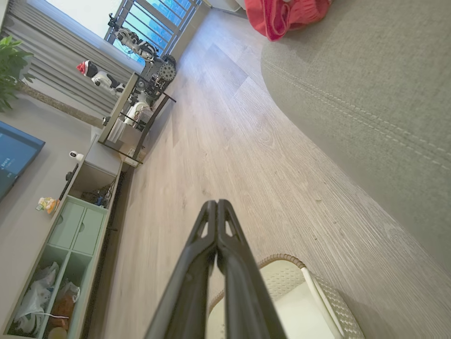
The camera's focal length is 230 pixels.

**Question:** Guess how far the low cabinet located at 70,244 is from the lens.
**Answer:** I'd say 4.9 feet.

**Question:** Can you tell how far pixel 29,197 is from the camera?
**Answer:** Around 6.3 feet.

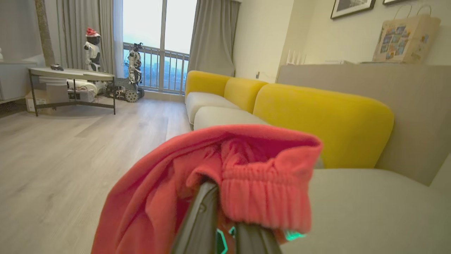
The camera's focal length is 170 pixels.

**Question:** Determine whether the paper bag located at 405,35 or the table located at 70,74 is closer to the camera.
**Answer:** the paper bag

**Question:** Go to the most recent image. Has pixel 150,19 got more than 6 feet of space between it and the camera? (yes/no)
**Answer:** Yes

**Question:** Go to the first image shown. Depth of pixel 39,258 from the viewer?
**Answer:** About 4.7 feet.

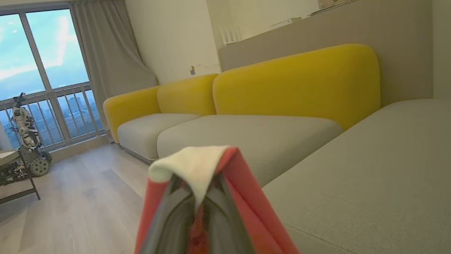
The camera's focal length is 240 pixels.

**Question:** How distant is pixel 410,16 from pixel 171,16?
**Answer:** approx 7.4 feet

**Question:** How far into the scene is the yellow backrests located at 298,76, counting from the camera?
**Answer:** Estimated at 4.4 feet.

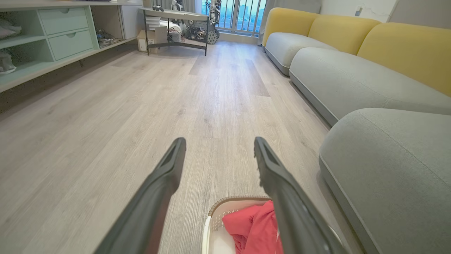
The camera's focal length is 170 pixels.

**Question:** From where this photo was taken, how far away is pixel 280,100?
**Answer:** Roughly 4.5 feet from the viewpoint.

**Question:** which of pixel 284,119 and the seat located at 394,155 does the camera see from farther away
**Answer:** I think pixel 284,119.

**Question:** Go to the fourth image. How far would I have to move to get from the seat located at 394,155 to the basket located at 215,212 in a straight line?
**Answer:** About 1.6 feet, straight-line.

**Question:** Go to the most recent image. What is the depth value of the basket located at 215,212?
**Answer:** Depth: 1.5 feet.

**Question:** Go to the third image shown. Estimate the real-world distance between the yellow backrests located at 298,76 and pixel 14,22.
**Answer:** It's about 11.9 feet.

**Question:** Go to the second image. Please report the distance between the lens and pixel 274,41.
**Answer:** Roughly 7.0 feet from the viewpoint.

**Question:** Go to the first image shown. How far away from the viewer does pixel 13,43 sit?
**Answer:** It's roughly 8.3 feet from the lens.

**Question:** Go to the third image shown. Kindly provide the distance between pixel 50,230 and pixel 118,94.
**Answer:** Roughly 7.7 feet in a straight line.

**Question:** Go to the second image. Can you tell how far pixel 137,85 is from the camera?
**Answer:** Pixel 137,85 sits about 9.9 feet away.

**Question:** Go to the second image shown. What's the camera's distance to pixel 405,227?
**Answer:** Roughly 1.4 feet.

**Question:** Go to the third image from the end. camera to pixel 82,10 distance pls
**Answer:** Estimated at 8.8 feet.

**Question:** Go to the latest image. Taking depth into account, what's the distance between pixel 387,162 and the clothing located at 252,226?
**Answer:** About 1.3 feet.

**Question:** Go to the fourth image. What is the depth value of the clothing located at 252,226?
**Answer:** It's about 1.3 feet away.

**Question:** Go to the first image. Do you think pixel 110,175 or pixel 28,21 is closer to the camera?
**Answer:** Pixel 110,175 is closer.

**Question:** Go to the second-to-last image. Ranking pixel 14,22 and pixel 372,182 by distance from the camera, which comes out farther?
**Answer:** It would be pixel 14,22.

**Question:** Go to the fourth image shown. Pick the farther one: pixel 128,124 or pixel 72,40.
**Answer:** Farther: pixel 72,40

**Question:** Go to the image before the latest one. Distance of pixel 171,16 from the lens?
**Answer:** 8.8 feet, roughly.

